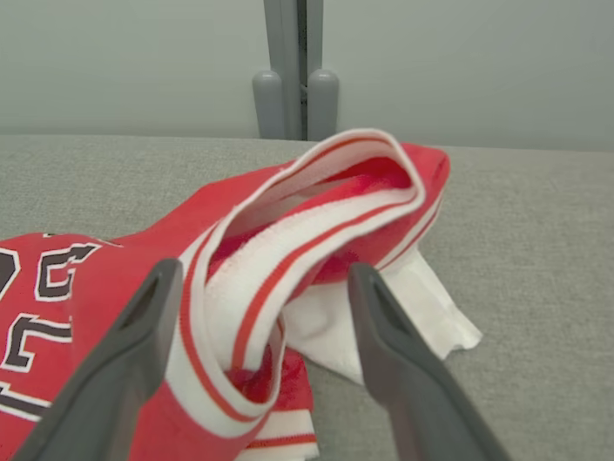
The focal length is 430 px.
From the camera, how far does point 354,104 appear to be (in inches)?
22.33

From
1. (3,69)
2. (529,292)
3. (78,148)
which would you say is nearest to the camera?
(529,292)

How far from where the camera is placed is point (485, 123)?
1.864 ft

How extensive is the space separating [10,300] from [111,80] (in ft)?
1.500

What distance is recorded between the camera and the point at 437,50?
497 mm

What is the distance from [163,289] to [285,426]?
106 millimetres

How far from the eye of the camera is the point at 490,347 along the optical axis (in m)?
0.197

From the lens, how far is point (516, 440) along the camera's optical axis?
0.172 m

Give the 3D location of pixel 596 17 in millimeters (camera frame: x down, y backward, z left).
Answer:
(-211, -448, -287)

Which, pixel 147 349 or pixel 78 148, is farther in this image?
pixel 78 148

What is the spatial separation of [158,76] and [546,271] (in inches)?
19.98

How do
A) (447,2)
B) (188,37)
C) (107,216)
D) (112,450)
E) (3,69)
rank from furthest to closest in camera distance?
(3,69) > (188,37) > (447,2) > (107,216) > (112,450)

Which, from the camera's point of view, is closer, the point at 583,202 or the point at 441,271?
the point at 441,271

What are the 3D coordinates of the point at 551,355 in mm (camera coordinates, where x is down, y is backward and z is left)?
(56, -195, -108)

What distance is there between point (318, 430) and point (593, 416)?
0.113 metres

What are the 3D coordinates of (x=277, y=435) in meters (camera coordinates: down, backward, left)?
(0.082, -0.167, 0.012)

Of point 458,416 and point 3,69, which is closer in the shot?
point 458,416

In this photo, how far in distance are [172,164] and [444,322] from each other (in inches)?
7.79

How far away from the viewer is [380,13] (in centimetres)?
46.8

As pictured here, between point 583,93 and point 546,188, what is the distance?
1.098 ft

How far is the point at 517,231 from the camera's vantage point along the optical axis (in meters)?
0.241

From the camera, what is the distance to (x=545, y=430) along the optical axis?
6.88 inches

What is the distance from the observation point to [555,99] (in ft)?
1.742
